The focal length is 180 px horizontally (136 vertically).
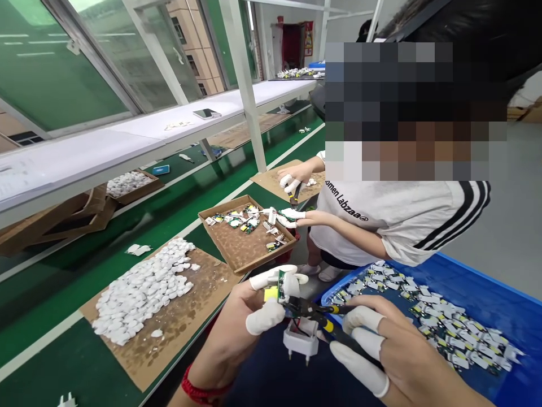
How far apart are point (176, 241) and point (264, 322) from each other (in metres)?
0.680

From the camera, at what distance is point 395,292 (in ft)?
2.763

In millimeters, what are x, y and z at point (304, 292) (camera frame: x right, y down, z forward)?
(221, 785, 1180)

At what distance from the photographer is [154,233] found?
0.835 meters

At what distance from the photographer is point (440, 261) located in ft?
2.193

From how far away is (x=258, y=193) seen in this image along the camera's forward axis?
104.6 cm

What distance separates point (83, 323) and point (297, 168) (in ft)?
2.966

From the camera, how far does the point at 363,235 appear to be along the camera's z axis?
40.1 cm

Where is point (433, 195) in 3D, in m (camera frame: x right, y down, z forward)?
(0.278, -0.019, 0.300)

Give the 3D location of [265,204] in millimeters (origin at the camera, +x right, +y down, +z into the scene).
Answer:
(-34, 11, 1035)

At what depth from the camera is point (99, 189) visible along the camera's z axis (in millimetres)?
871

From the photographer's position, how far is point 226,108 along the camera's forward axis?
2.472 ft

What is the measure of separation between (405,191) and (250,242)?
1.853ft

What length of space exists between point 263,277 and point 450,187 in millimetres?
342

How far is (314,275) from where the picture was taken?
51.65 inches

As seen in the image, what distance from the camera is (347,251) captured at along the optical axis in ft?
1.820
